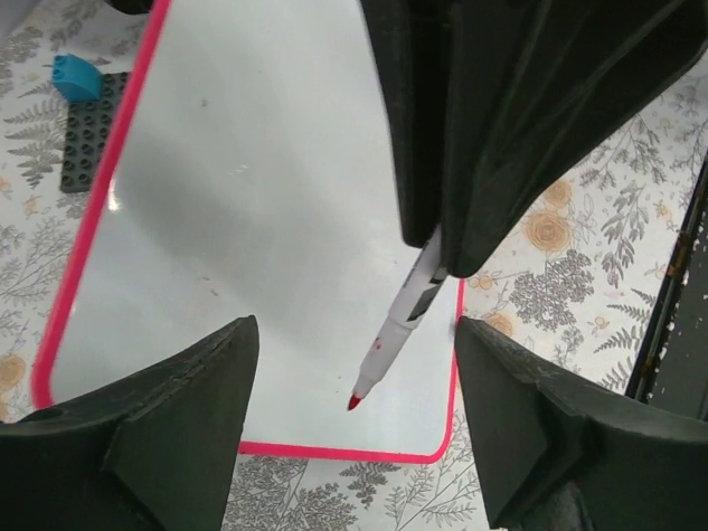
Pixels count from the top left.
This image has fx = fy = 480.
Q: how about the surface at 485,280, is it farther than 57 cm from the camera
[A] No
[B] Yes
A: A
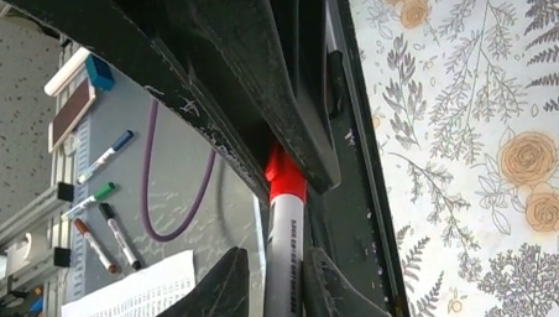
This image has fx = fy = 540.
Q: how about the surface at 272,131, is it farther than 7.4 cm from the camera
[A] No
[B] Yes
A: B
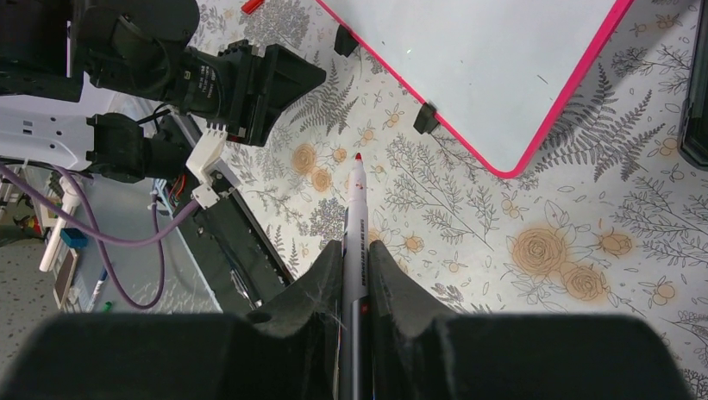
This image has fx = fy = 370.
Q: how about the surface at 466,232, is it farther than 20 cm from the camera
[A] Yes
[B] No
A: A
